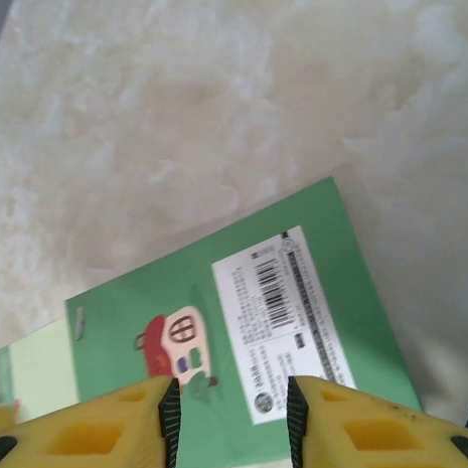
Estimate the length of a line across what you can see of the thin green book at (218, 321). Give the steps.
Actual size ≈ 8.9 cm
Endpoints: (189, 244), (271, 459)
Size in pixels = sqrt((271 - 189)^2 + (459 - 244)^2) = 230 px
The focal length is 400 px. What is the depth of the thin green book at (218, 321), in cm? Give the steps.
Distance from the camera = focal length * actual size / size in pixels = 400 * 8.9 / 230 = 15.5 cm
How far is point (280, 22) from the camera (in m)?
0.183
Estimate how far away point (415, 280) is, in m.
0.138
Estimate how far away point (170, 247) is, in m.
0.196
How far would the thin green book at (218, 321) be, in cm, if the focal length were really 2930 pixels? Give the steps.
Distance from the camera = focal length * actual size / size in pixels = 2930 * 8.9 / 230 = 113.4 cm
